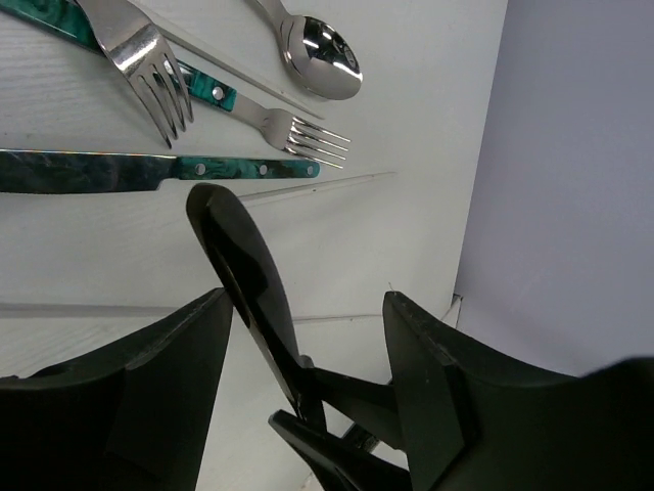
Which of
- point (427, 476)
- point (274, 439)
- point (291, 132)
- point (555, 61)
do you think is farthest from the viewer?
point (555, 61)

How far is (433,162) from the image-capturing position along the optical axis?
1.547ft

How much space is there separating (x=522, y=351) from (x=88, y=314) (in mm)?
739

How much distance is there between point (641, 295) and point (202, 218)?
692 mm

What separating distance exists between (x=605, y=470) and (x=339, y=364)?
41.1 cm

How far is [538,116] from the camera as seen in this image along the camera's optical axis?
574mm

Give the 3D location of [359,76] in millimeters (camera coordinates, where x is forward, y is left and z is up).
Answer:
(263, -24, 116)

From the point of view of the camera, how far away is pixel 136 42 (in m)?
0.158

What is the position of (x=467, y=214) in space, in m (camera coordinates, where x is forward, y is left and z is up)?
(0.649, -0.235, 0.061)

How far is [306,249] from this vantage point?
317 millimetres

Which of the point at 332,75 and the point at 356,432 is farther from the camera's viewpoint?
the point at 356,432

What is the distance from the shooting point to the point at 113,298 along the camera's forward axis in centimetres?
19.7

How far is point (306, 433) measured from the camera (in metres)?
0.166

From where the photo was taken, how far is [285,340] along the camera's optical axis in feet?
0.469

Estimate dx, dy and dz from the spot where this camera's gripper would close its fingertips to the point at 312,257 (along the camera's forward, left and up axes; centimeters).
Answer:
(17.9, 0.3, 1.3)

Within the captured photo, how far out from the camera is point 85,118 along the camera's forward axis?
162 mm

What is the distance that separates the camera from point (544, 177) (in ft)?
1.966

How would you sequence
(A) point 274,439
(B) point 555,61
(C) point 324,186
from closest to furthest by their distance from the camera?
1. (C) point 324,186
2. (A) point 274,439
3. (B) point 555,61

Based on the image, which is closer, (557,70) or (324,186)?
(324,186)

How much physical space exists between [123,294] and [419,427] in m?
0.164

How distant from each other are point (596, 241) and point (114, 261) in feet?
2.117

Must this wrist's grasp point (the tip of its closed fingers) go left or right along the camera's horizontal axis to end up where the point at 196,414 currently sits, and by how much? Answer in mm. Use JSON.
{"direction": "left", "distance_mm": 28}

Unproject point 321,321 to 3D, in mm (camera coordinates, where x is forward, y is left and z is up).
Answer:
(374, 2, -65)

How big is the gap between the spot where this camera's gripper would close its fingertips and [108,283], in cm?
10.7

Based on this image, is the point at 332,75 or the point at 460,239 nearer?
the point at 332,75

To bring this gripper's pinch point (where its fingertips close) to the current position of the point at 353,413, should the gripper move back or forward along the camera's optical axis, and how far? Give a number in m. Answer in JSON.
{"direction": "forward", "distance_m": 0.037}

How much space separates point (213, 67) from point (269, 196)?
0.289 feet
